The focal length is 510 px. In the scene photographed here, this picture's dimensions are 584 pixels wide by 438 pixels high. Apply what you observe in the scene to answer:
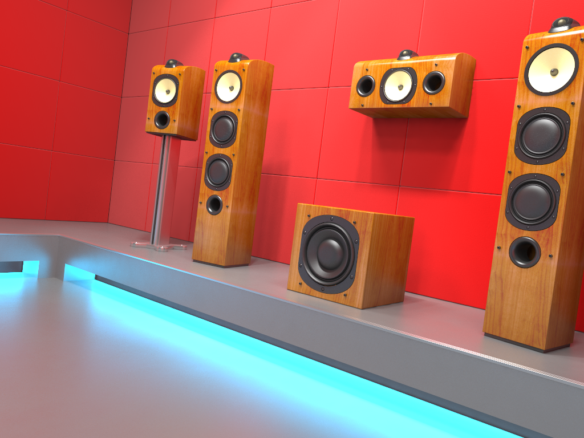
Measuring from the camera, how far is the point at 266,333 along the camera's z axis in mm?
1913

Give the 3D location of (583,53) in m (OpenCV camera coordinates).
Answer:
(0.87, -0.49, 1.51)

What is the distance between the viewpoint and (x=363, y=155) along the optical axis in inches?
102

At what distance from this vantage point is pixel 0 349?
5.58 feet

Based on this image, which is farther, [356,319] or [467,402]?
[356,319]

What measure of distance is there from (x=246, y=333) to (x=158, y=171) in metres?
1.10

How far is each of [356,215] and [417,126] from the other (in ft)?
2.52

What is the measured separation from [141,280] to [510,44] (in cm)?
197

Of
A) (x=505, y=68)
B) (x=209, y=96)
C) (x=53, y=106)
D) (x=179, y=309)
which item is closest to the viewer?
(x=505, y=68)

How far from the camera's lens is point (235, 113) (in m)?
2.43

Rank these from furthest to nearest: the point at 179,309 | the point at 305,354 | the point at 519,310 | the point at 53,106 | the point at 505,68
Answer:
the point at 53,106
the point at 179,309
the point at 505,68
the point at 305,354
the point at 519,310

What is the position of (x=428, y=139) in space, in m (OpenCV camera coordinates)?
(0.64, -0.37, 2.38)

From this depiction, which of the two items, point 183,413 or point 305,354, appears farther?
point 305,354

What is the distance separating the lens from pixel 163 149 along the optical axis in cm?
283

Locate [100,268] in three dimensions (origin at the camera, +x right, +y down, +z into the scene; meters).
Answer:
(-1.00, 0.26, 2.64)

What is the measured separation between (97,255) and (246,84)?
3.91 feet

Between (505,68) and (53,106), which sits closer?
(505,68)

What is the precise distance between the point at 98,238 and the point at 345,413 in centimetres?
200

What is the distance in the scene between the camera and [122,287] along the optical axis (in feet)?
9.36

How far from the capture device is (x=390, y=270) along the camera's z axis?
201 centimetres

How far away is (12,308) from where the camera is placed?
86.4 inches

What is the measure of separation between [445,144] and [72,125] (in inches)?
107

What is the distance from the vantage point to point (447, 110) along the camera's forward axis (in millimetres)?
2175
